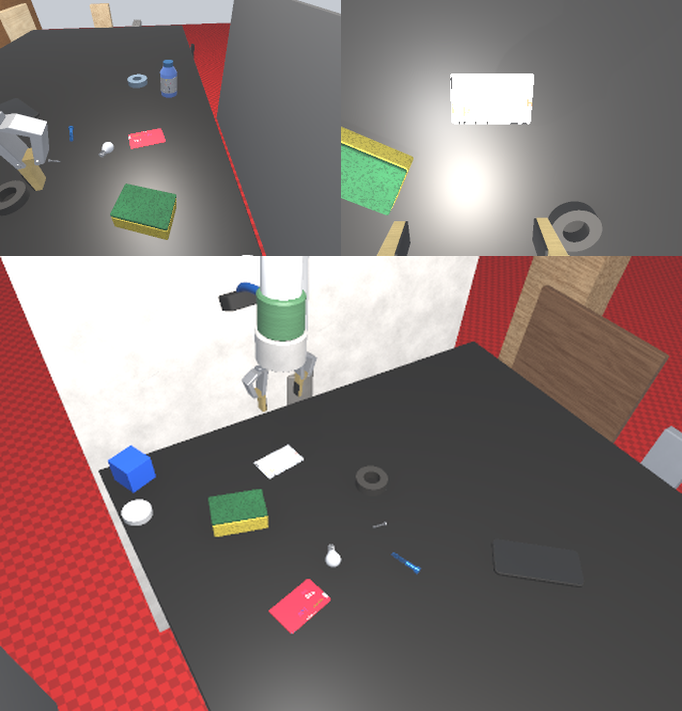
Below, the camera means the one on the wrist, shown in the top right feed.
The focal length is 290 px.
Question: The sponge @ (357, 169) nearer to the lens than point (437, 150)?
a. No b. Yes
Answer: b

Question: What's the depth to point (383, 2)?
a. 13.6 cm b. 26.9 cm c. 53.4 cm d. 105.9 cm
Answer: b

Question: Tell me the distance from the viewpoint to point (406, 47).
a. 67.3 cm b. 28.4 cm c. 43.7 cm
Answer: b

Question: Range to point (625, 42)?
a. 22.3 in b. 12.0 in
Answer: b

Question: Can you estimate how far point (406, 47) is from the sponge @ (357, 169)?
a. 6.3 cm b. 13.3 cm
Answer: b

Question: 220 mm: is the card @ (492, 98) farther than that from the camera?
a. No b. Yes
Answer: b

